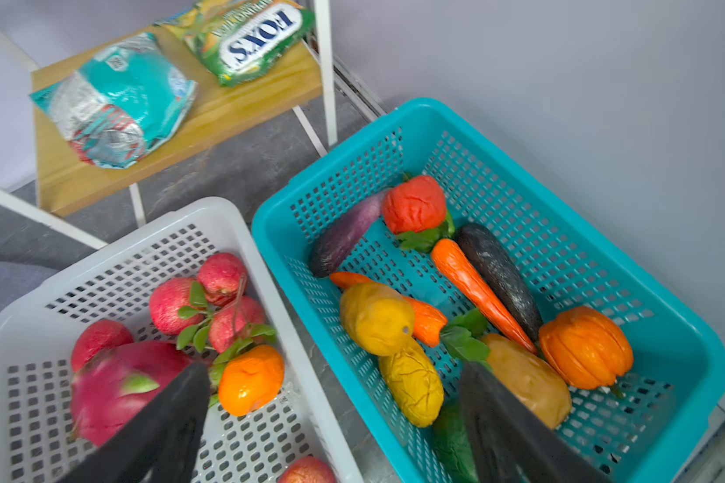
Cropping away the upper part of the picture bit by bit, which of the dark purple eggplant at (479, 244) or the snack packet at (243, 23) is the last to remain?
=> the dark purple eggplant
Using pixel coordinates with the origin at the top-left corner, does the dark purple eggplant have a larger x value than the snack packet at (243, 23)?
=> yes
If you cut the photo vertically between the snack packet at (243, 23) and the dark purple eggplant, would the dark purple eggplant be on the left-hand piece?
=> no
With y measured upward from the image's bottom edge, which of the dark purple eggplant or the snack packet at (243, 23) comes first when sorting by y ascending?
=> the dark purple eggplant
